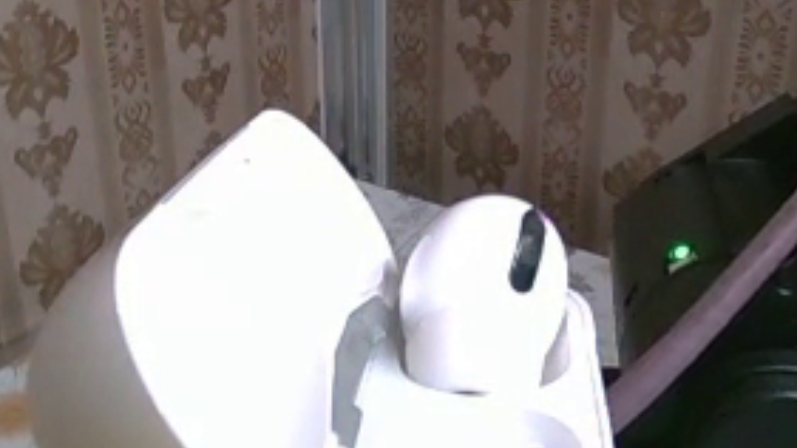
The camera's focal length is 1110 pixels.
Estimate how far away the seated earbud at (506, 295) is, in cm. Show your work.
Real size ≈ 1.5 cm
Opposite edges: (402, 290), (569, 299)
Size in the image = √((569 - 402)² + (299 - 290)²) = 167 px
Depth = focal length × real size / size in the image = 1110 × 1.5 / 167 = 10.0 cm
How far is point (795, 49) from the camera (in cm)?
71.3
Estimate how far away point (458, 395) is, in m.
0.088
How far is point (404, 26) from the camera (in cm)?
88.7
